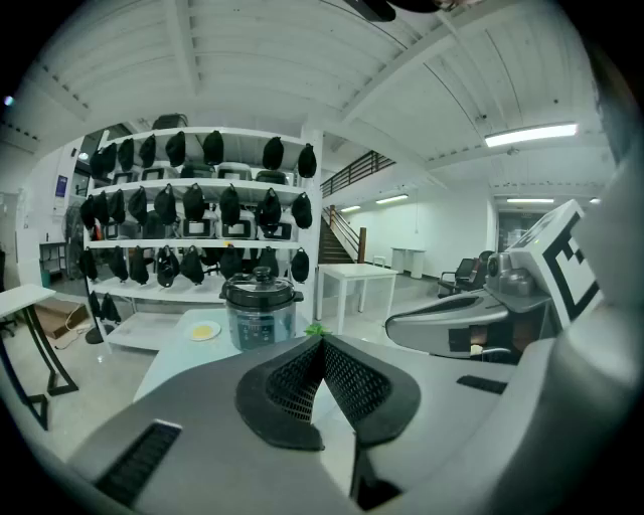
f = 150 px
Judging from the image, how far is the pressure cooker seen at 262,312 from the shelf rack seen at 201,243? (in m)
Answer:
0.828
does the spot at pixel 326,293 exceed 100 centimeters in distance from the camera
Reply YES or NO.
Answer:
YES
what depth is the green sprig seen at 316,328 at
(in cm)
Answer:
54.4
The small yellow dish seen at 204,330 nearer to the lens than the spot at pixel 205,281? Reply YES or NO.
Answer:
YES
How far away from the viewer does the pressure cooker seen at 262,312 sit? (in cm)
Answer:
42.4
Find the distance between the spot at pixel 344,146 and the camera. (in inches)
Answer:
150.6
